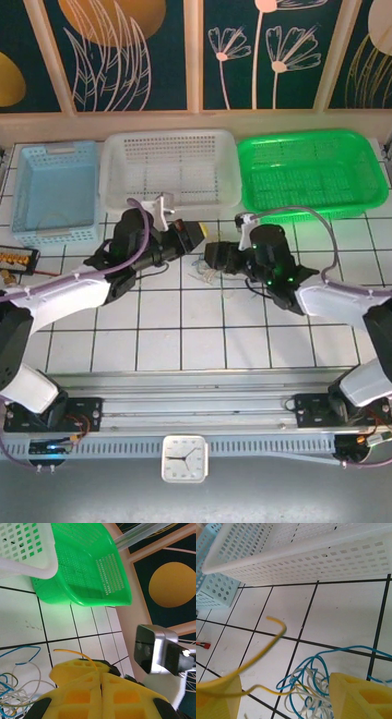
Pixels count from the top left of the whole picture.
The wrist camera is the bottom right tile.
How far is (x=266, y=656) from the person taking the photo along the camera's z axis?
0.860 ft

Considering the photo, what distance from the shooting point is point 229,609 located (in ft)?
1.240

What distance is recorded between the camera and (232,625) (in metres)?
0.346

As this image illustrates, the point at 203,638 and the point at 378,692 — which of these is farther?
the point at 203,638

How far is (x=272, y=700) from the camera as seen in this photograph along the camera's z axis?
224 mm

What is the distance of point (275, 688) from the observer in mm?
229

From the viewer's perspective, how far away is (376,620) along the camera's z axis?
7.92 inches

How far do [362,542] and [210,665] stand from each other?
33.5cm

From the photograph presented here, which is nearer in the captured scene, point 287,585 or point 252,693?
point 252,693

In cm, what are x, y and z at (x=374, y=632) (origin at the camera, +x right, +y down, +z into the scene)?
(9.3, 1.4, 19.7)

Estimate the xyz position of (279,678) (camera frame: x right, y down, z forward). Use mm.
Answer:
(-21, 82, 233)

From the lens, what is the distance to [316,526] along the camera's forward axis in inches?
13.18

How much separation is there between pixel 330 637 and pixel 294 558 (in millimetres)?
111

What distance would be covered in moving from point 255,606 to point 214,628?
13.1 cm

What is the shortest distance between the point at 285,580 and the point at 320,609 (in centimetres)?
8.5

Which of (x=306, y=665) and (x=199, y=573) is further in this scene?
(x=199, y=573)

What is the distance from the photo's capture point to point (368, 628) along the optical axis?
0.663ft
